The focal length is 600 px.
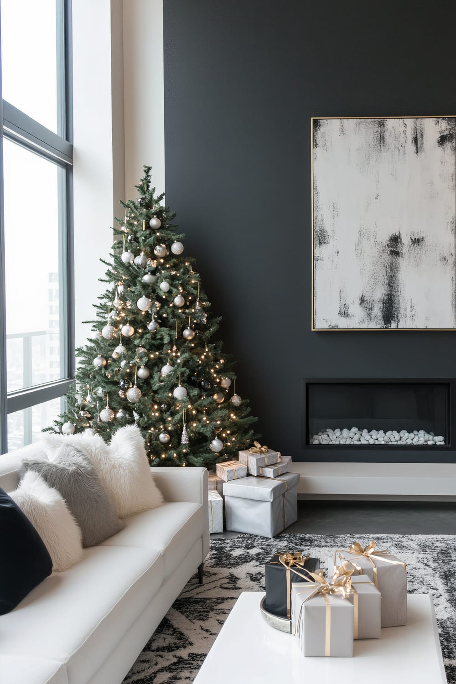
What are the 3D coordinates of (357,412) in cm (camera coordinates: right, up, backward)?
(102, -56, -471)

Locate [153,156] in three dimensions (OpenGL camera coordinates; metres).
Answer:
(-0.59, 1.49, -4.79)

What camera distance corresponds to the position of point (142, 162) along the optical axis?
4.82m

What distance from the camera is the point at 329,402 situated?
15.5 ft

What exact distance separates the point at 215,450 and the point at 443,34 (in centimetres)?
348

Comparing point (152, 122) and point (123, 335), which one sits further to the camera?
point (152, 122)

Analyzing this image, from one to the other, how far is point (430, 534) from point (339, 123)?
296 centimetres

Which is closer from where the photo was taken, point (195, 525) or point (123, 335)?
point (195, 525)

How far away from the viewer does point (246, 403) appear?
452cm

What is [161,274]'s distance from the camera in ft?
13.2

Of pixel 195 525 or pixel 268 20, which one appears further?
pixel 268 20

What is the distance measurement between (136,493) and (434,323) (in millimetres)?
2702

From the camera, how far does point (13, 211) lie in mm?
3879

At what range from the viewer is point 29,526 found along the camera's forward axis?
1942 mm

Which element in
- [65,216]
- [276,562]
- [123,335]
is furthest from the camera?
[65,216]

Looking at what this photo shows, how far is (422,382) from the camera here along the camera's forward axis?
15.0 feet

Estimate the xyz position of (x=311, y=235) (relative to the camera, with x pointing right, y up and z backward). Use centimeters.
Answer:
(64, 82, -458)

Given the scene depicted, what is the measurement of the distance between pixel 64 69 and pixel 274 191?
1946 millimetres

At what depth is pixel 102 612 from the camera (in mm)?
1827

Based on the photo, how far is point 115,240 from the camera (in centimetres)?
477

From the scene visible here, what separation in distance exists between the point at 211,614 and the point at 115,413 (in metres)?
1.61

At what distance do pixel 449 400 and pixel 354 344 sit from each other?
2.75 feet

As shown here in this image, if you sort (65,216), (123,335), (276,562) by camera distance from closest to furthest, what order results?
(276,562) → (123,335) → (65,216)
